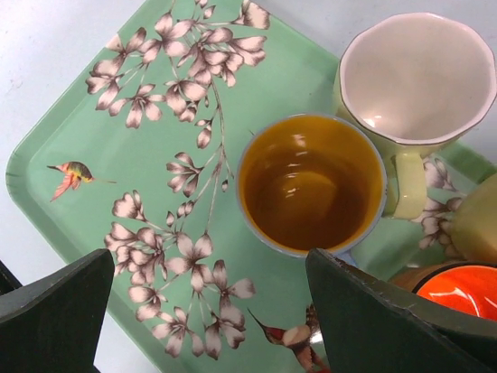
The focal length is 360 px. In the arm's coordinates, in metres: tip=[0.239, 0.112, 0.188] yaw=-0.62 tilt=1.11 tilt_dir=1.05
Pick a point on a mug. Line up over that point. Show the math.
Mug: at (416, 83)
Going straight down, the gripper lands at: (250, 275)
Error right in the picture ≈ 0.130 m
Error up in the picture ≈ 0.130 m
Picture right, in the arm's axes = (cos(yaw), sin(yaw)) = (cos(-0.62), sin(-0.62)) = (0.814, -0.581)
Picture up, in the arm's axes = (-sin(yaw), cos(yaw)) = (0.581, 0.814)
Move = error right × picture right + error up × picture up = 0.130 × (0.814, -0.581) + 0.130 × (0.581, 0.814) = (0.181, 0.030) m
Goal = tip + move = (0.239, 0.112) + (0.181, 0.030) = (0.420, 0.142) m
Distance to move = √(0.181² + 0.030²) = 0.183 m
Lined up already (within 0.02 m)? 0.183 ≥ 0.02, so no
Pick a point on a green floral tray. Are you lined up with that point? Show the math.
Green floral tray: at (160, 116)
Going straight down, the gripper lands at: (250, 275)
Error right in the picture ≈ -0.085 m
Error up in the picture ≈ 0.158 m
Picture right, in the arm's axes = (cos(yaw), sin(yaw)) = (cos(-0.62), sin(-0.62)) = (0.814, -0.581)
Picture up, in the arm's axes = (-sin(yaw), cos(yaw)) = (0.581, 0.814)
Move = error right × picture right + error up × picture up = -0.085 × (0.814, -0.581) + 0.158 × (0.581, 0.814) = (0.023, 0.178) m
Goal = tip + move = (0.239, 0.112) + (0.023, 0.178) = (0.262, 0.290) m
Distance to move = √(0.023² + 0.178²) = 0.179 m
Lined up (within 0.02 m)? 0.179 ≥ 0.02, so no
